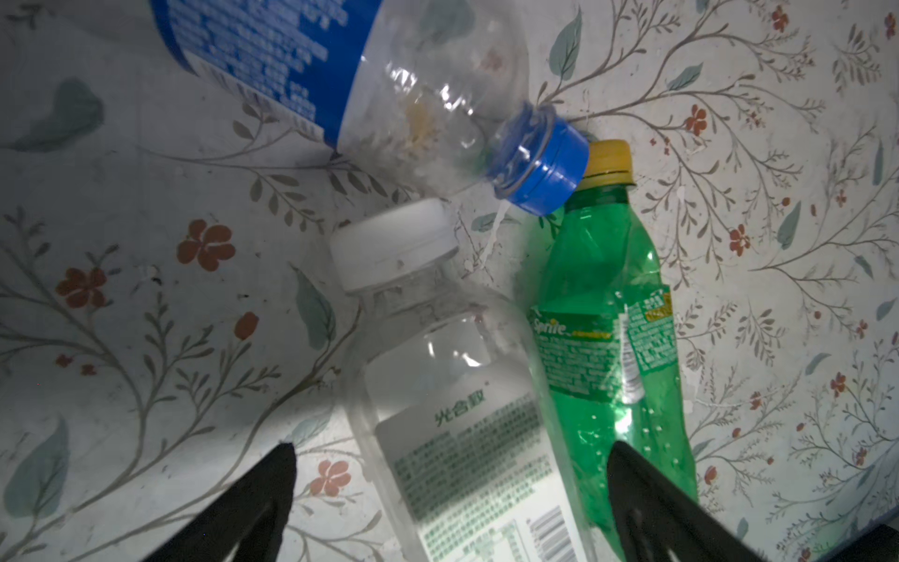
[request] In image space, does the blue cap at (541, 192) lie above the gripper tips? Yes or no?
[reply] Yes.
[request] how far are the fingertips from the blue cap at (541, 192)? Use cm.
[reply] It measures 8.5 cm.
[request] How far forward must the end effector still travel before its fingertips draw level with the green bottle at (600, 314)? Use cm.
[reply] Still 3.5 cm.
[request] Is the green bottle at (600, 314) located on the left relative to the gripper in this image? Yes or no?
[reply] No
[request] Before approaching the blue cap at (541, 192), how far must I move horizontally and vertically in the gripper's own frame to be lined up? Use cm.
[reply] The sideways and vertical offset from the gripper's axis to the blue cap at (541, 192) is 3.1 cm right and 6.6 cm up.
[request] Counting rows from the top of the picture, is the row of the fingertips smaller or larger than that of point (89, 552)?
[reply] The row number is smaller for the fingertips.
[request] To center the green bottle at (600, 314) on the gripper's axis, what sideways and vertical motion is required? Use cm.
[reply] The gripper should go 5.6 cm right and 2.6 cm up.
